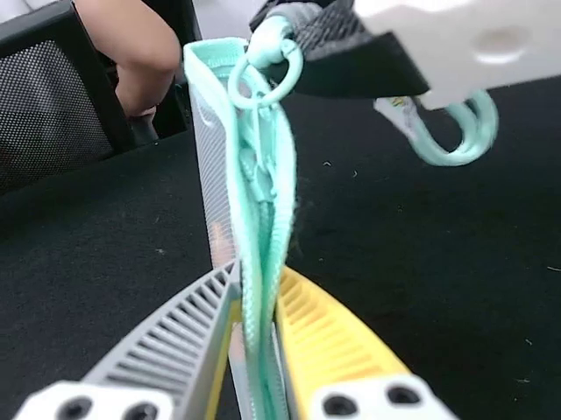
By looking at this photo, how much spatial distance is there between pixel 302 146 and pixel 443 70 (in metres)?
0.33

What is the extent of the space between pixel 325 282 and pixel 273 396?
0.21m

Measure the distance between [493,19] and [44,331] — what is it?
35.4 centimetres

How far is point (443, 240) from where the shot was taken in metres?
0.33

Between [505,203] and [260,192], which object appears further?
[505,203]

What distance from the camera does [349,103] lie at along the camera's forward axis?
48.3 centimetres

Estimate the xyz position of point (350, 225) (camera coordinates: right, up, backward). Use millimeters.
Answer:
(70, -18, -353)

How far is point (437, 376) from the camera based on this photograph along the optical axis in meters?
0.26

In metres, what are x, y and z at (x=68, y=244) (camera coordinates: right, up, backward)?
(-0.193, -0.038, -0.381)

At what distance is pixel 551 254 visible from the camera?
30.8cm

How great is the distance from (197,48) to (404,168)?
284 millimetres

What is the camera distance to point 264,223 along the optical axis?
0.12m

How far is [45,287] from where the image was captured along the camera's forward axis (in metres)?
0.35

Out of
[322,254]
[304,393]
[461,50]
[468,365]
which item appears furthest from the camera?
[322,254]

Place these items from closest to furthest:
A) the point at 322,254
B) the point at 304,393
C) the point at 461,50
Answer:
the point at 304,393
the point at 461,50
the point at 322,254

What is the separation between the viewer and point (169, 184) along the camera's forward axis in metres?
0.42

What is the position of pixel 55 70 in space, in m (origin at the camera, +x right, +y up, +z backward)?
(-0.278, 0.173, -0.515)

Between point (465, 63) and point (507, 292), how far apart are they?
242 mm

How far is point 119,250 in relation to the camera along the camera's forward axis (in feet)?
1.20

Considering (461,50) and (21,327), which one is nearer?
(461,50)

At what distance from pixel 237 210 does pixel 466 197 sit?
0.998ft

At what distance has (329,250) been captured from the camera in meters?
0.34
